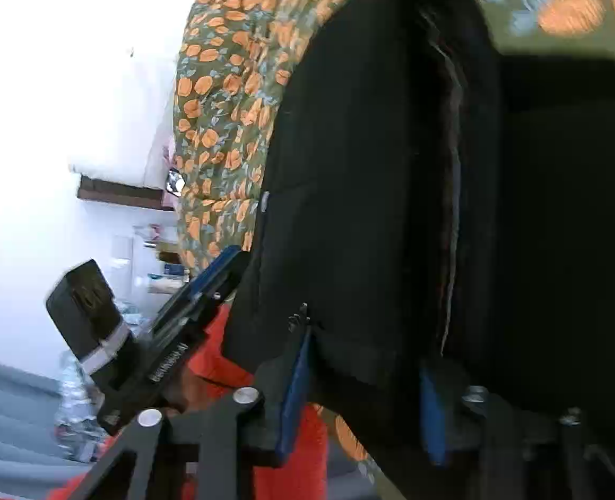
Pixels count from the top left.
How far away from the viewer does point (456, 166) sit (inches)? A rough figure will do. Format: JSON
Answer: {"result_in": 4}
Checking: how far is point (545, 221) from point (303, 329) (inches)? A rough figure will do. Format: JSON
Answer: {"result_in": 4}
How far back from the lens is point (481, 1) (inches)? A rough figure will do. Format: JSON
Answer: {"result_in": 4}
From the camera, how far is point (547, 55) (inches)? A rough figure will do. Format: JSON
Answer: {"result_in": 3}
How far back is point (128, 246) relative to point (545, 221), as seen by the camera (inches)? A rough figure will do. Format: JSON
Answer: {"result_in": 45}
the camera and point (597, 143) more than 1 inch apart? Format: JSON
Answer: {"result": true}
